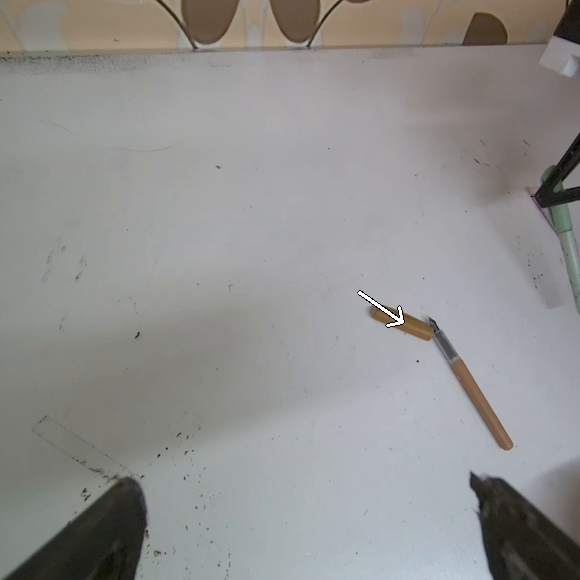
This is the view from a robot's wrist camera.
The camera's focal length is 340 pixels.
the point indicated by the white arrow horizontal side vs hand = right
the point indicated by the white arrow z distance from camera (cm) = 32
